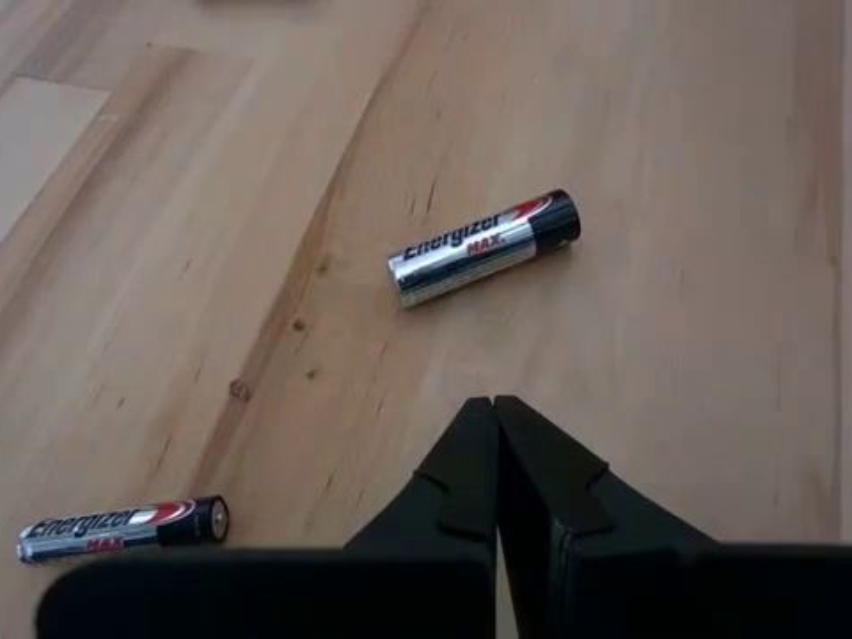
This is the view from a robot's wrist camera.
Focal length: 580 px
From this photo, how wide is the battery @ x=536, y=228 in centimetres? Return JSON. -> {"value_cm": 1.3}
How long do you think the battery @ x=536, y=228 is in centimetres? Return JSON. -> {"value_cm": 4.9}
